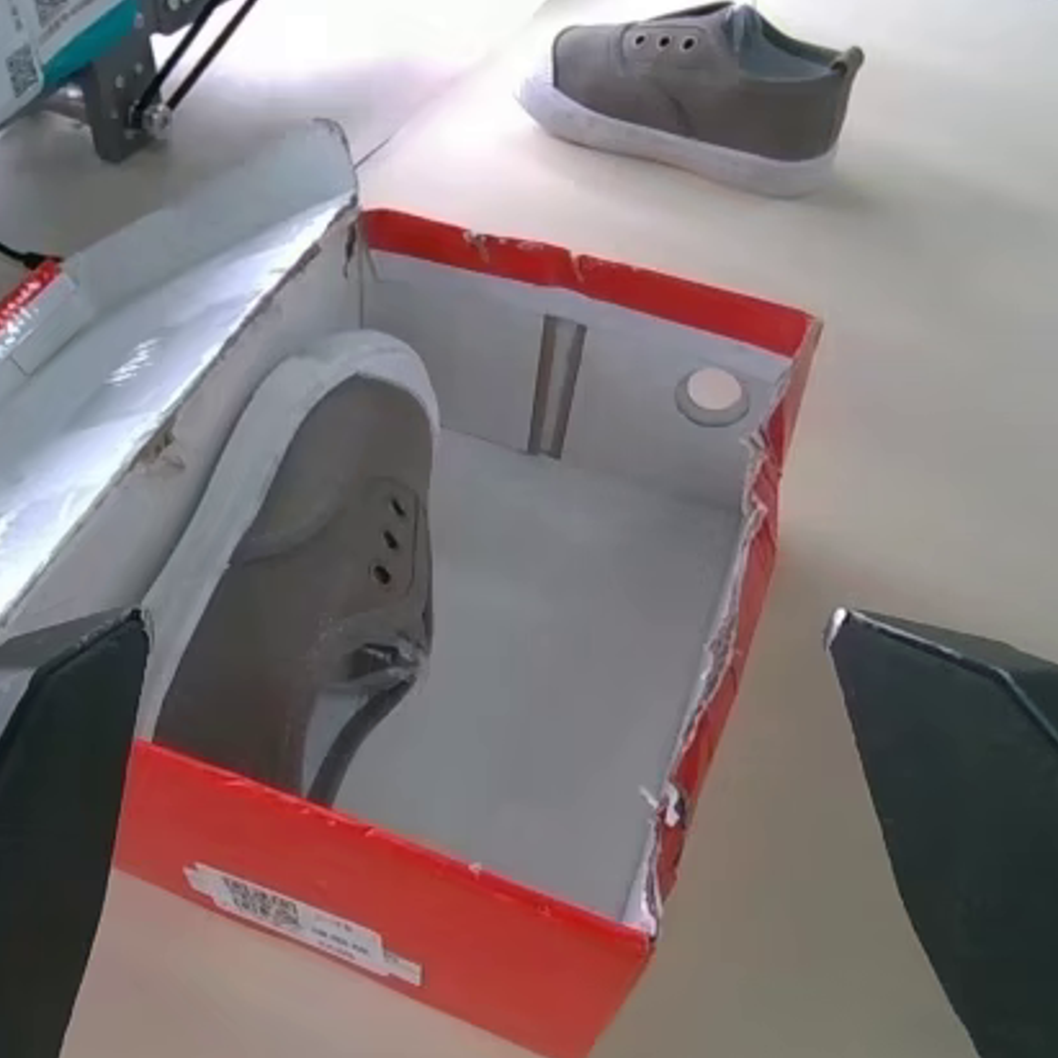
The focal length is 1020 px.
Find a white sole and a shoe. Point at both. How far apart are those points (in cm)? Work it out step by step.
White sole: at (567, 117), depth: about 50.3 cm
Shoe: at (709, 91), depth: about 46.0 cm
Gap across the image: about 5.9 cm
Depth gap = 50.3 - 46.0 = 4.3 cm
Total distance = sqrt(gap across the image^2 + depth gap^2) = sqrt(5.9^2 + 4.3^2) = 7.3 cm
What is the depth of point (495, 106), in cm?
53.4
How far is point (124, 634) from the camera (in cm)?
9.6
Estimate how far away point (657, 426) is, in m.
0.336
